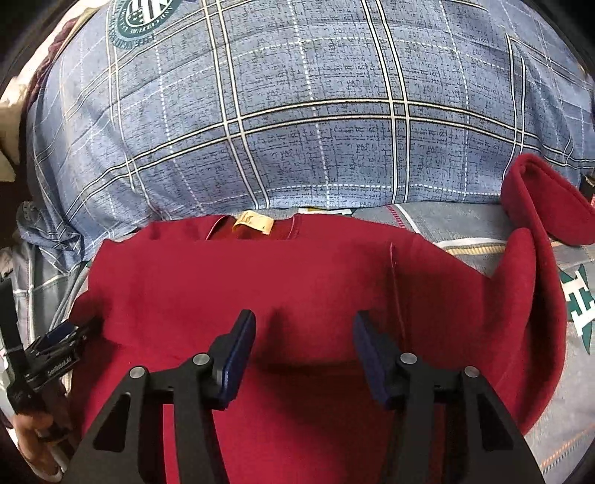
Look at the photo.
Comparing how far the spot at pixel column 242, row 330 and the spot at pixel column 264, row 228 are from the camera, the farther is the spot at pixel column 264, row 228.
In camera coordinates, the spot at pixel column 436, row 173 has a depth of 186 millimetres.
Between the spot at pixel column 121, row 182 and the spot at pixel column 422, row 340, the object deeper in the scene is the spot at pixel column 121, row 182.
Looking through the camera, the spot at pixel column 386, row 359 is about 76 millimetres away.
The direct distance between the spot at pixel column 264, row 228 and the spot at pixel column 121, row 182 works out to 207 millimetres.
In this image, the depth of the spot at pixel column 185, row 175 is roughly 214 millimetres.
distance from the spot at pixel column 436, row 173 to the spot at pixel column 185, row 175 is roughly 260 millimetres
